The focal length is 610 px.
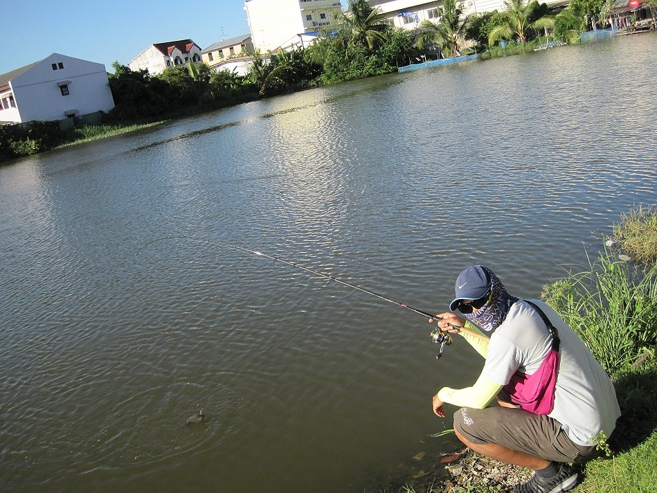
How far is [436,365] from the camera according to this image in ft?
20.9

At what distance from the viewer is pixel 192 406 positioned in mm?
6589

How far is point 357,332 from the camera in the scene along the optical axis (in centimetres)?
744

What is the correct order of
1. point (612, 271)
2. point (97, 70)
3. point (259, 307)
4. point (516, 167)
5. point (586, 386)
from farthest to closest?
1. point (97, 70)
2. point (516, 167)
3. point (259, 307)
4. point (612, 271)
5. point (586, 386)

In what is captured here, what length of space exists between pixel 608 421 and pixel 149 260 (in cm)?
968

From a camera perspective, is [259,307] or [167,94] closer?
[259,307]

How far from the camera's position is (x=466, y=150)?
15.3m

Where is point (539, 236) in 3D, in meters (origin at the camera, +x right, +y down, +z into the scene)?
(3.10, -0.15, 8.95)

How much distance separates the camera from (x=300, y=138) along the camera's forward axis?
2310 cm

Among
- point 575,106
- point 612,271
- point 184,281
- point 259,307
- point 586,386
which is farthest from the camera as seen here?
point 575,106

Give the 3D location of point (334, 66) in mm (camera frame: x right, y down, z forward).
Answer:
(498, -16249, 55054)

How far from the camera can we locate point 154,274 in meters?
10.9

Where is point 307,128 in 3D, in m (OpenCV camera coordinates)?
(-0.91, -4.98, 25.77)

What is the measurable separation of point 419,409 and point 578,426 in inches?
92.7

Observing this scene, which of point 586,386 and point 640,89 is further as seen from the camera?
point 640,89

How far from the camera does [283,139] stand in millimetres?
23979

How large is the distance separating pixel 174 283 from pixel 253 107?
1446 inches

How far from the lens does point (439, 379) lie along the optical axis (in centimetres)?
610

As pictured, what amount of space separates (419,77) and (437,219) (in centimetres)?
3199

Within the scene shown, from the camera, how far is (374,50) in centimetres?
5385

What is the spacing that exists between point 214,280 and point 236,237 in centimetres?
228

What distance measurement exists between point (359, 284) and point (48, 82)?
47.2m

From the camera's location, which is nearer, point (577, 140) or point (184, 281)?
point (184, 281)
